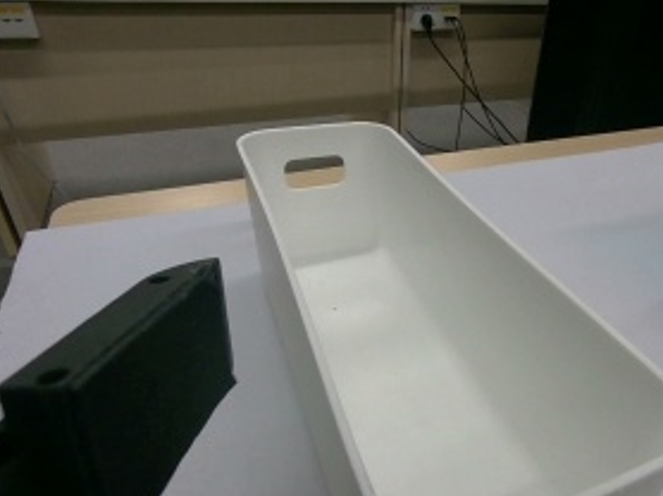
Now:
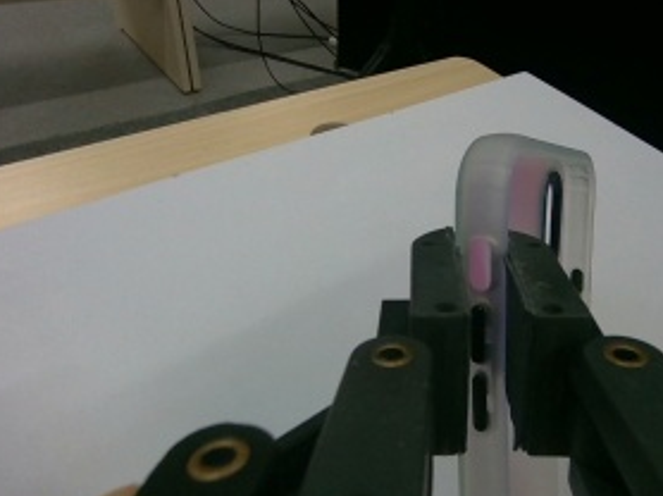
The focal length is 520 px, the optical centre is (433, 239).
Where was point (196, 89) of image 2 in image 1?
hidden
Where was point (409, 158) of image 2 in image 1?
[648, 172]
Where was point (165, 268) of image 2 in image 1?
[495, 208]
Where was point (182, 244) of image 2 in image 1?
[502, 198]
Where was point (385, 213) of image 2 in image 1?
[638, 198]
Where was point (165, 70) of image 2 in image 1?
hidden
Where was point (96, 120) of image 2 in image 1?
hidden
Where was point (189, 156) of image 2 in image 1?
[482, 167]
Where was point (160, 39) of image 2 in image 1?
hidden
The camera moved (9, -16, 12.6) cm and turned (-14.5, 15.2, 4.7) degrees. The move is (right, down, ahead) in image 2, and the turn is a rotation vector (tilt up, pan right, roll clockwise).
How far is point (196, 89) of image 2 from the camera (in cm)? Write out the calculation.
Same point in image 1: hidden, so can't triangulate
Depth by eye ≈ 165.8 cm
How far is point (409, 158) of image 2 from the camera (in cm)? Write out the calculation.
Same point in image 1: (648, 172)
Lens distortion: small
Corrected for the turn = (648, 172) rotated by (14.5, -15.2, -4.7) degrees = (496, 28)
Disparity in y = 28 - 158 = -130 px
Pixels from centre = 28 - 239 = -211 px
Depth = (focal length * move down - pixels from centre * move ahead) / disparity = (520 * (-16) - (-211) * 12.6) / (-130) = (-8320 - (-2658.6)) / (-130) = -5661.4 / (-130) = 43.5 cm
